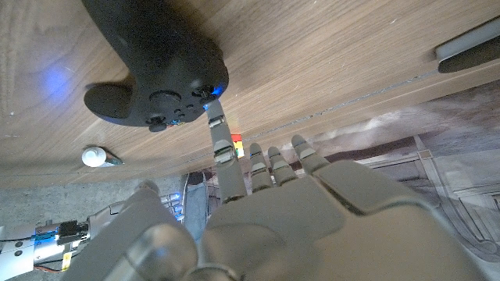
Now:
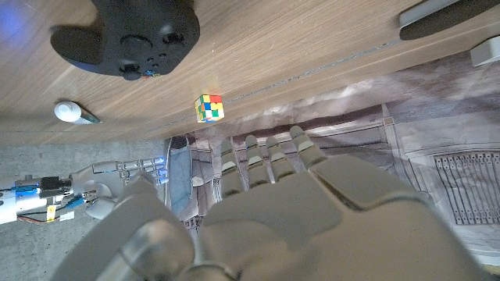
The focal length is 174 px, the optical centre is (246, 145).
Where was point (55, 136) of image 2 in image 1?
[80, 176]
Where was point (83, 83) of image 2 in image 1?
[110, 131]
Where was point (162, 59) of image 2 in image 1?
[189, 110]
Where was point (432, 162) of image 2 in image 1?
[491, 203]
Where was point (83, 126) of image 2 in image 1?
[107, 168]
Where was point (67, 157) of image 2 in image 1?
[89, 196]
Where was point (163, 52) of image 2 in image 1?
[191, 103]
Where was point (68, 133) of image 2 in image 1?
[92, 173]
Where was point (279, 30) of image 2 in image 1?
[305, 72]
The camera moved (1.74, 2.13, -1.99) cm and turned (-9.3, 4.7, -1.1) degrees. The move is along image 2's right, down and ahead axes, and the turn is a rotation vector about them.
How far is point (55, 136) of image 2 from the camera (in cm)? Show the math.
Match in image 1: (80, 176)
Lens distortion: small
With the camera's turn undone = (80, 176) rotated by (9.3, -4.7, 1.1) degrees = (53, 145)
Shift in y = 145 - 136 = 9 px, too small to triangulate
Depth by eye ≈ 57.0 cm
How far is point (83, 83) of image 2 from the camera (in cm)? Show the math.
Match in image 1: (110, 131)
Lens distortion: small, but non-square pixels can throw off triangulation
Depth by eye ≈ 29.2 cm
